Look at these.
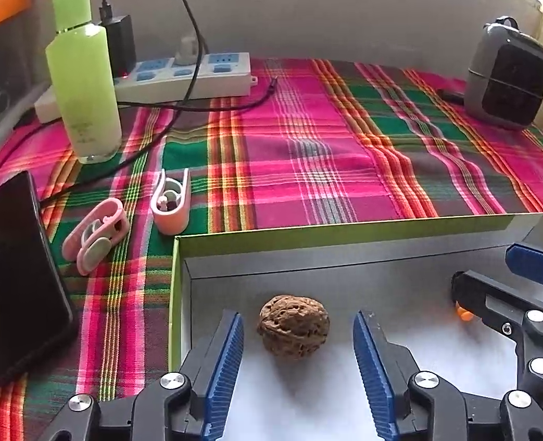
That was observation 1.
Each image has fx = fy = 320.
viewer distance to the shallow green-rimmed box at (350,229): 15.5 centimetres
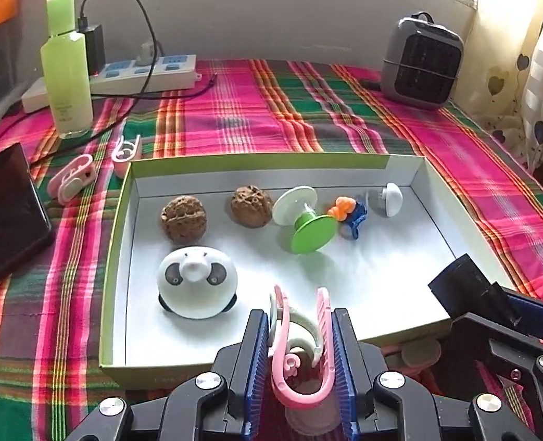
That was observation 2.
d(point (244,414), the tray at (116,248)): 12.8 centimetres
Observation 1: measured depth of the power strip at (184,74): 29.5 centimetres
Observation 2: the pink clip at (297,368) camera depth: 10.7 centimetres
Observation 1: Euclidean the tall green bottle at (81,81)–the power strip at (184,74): 12.7 centimetres
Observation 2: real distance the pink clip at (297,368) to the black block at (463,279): 8.2 centimetres
